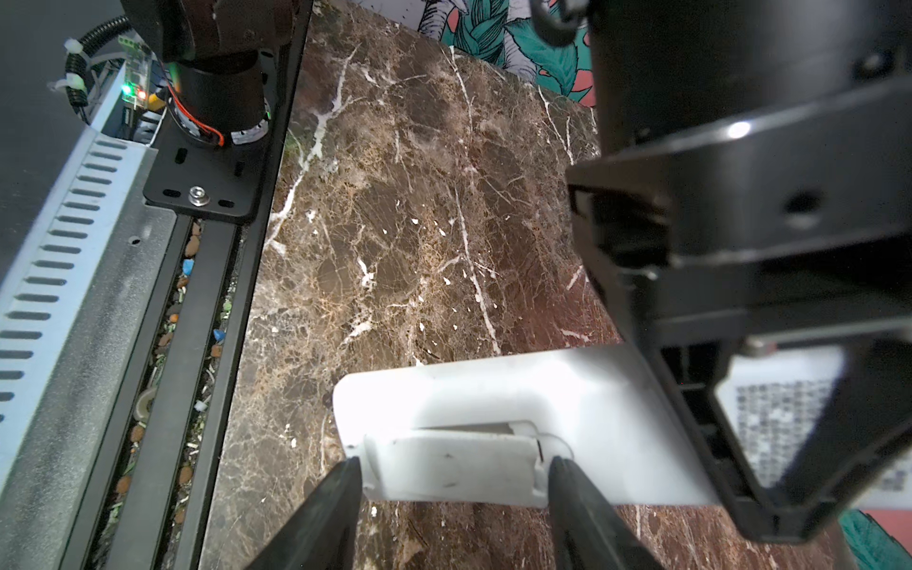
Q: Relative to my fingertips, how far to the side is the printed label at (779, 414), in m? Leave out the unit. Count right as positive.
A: +0.08
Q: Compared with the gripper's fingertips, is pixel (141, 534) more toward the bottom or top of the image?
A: Bottom
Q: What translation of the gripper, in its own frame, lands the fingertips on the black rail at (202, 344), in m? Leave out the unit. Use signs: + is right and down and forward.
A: [-0.17, +0.04, +0.13]
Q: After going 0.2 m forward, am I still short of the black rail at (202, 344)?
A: No
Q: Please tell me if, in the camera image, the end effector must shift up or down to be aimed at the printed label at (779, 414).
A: up
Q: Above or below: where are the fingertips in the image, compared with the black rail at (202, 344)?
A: Below
